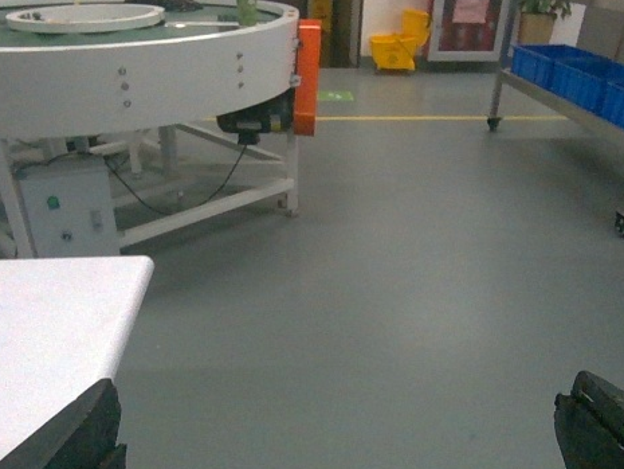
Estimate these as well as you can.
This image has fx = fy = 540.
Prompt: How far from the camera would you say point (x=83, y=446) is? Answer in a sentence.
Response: The depth at point (x=83, y=446) is 84 millimetres.

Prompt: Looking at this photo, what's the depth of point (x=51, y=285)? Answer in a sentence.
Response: The distance from the camera to point (x=51, y=285) comes out to 590 millimetres.

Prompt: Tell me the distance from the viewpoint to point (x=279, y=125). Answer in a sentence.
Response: The z-distance from the camera to point (x=279, y=125) is 2150 millimetres.

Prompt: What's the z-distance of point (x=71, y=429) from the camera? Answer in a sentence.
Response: Point (x=71, y=429) has a depth from the camera of 81 millimetres.

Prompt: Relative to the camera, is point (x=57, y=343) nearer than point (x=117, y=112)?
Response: Yes

